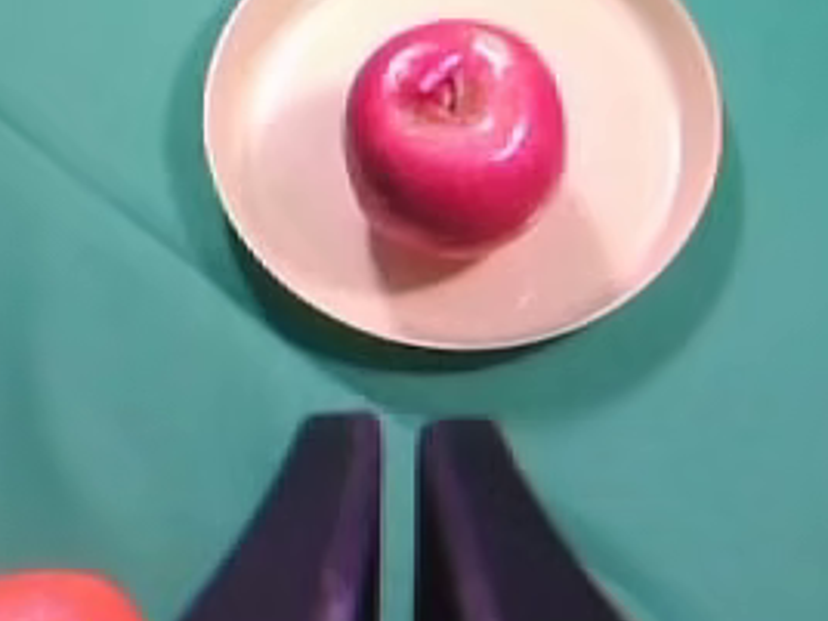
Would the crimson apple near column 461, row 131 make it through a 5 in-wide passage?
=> yep
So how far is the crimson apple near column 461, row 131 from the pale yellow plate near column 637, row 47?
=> 4.6 in
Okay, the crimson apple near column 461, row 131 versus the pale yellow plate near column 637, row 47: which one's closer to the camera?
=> the crimson apple
